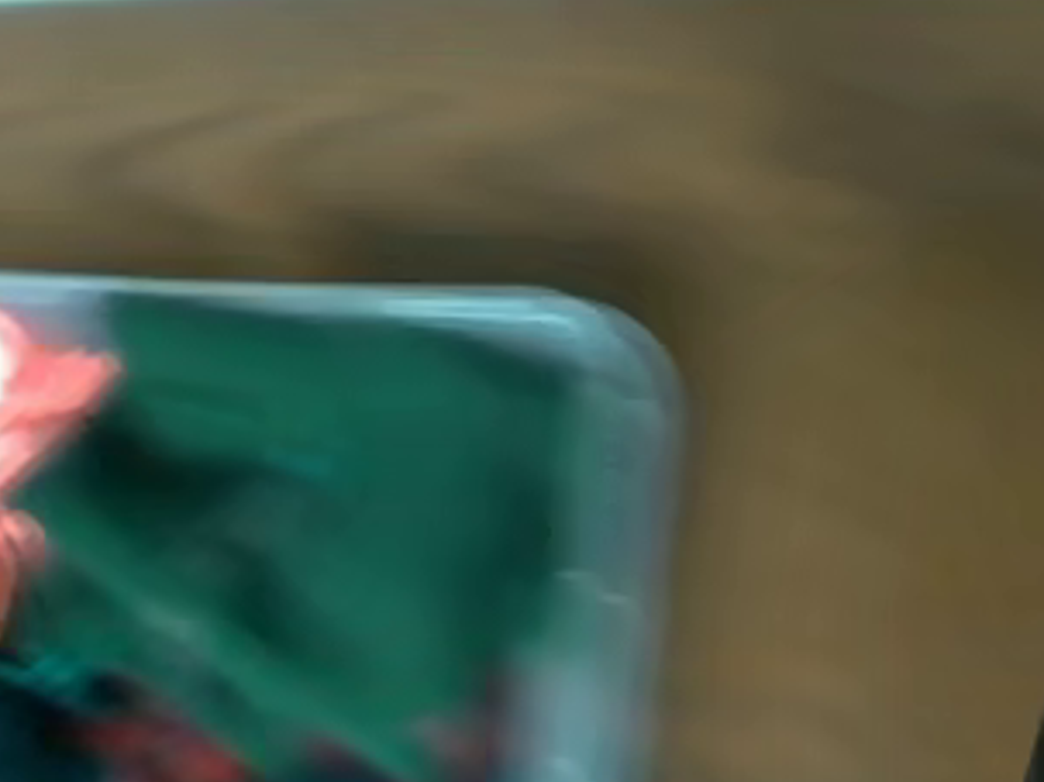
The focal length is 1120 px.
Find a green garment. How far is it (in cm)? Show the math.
Pixel: (291, 508)
Edge pixels: (22, 499), (547, 581)
Size in the image = sqrt((547 - 22)**2 + (581 - 499)**2) = 531 px
Real size ~ 16.7 cm
Distance from the camera = focal length * real size / size in the image = 1120 * 16.7 / 531 = 35.2 cm
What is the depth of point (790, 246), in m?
0.48
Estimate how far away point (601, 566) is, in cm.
31.7
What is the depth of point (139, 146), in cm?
55.8
